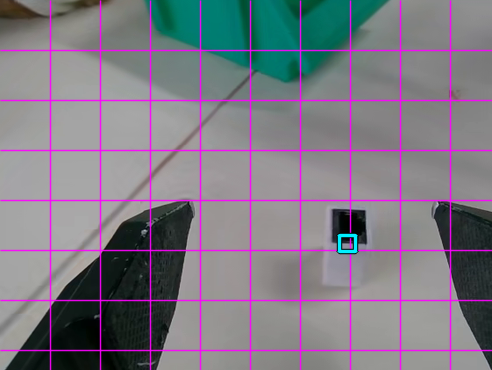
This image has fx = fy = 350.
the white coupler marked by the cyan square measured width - 0.017 meters
